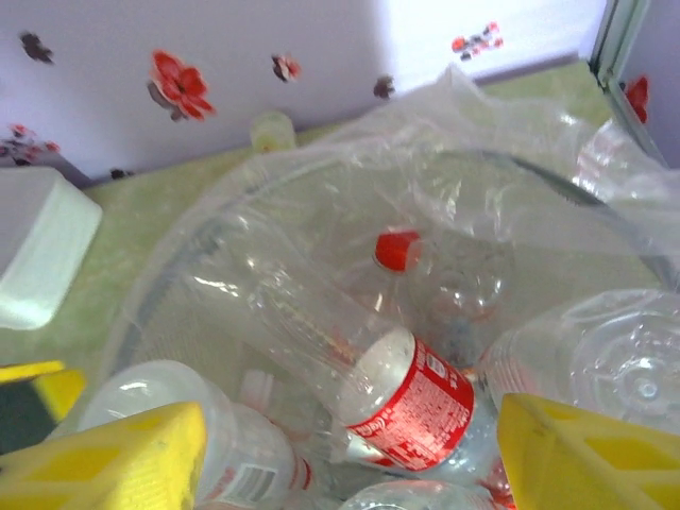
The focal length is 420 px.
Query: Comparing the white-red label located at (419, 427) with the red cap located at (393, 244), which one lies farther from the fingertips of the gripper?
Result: red cap
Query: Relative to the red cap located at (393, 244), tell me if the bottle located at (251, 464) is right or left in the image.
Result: left
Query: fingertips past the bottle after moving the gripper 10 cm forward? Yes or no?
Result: Yes.
